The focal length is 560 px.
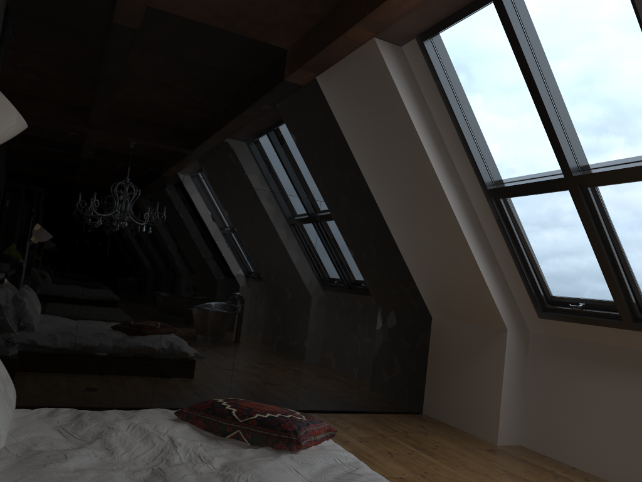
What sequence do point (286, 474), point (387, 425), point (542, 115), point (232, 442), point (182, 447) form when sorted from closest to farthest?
point (286, 474) < point (182, 447) < point (232, 442) < point (542, 115) < point (387, 425)

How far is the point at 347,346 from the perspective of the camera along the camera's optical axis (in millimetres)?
5452

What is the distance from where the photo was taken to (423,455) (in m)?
4.23

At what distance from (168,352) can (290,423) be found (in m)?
2.33

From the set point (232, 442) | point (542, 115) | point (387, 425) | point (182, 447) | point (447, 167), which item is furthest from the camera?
point (387, 425)

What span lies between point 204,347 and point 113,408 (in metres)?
0.87

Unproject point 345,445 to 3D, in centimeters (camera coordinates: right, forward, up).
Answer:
(19, 428, -157)

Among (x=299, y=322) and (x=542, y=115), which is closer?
(x=542, y=115)

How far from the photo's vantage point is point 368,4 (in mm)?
3832

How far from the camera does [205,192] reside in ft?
16.0

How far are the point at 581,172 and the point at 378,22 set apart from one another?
1.73m

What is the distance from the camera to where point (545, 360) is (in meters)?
4.81

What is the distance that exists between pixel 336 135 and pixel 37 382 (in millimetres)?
3370

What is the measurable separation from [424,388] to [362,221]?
1880 millimetres

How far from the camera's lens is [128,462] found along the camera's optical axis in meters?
2.31

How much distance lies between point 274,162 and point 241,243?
81cm

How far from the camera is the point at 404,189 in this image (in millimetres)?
5109

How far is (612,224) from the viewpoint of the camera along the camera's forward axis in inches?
150

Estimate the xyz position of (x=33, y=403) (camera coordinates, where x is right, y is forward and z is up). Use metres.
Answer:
(-2.21, 4.28, -1.25)

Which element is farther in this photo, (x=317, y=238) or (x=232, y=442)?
(x=317, y=238)

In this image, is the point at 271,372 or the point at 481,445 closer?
the point at 481,445

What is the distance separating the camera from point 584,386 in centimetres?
444

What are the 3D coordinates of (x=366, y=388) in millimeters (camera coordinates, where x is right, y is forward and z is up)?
(452, 5532, -1469)
